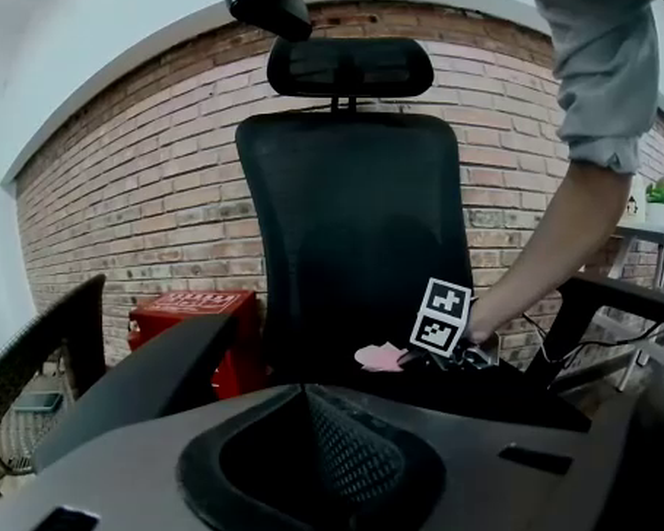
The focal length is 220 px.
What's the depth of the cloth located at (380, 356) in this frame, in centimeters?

43.2 centimeters

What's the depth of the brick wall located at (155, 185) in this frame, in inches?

23.6 inches

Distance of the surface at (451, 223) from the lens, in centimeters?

46.8 centimeters

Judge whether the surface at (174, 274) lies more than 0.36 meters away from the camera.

Yes

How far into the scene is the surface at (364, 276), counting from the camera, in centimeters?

43.4 centimeters

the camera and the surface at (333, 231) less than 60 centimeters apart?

Yes

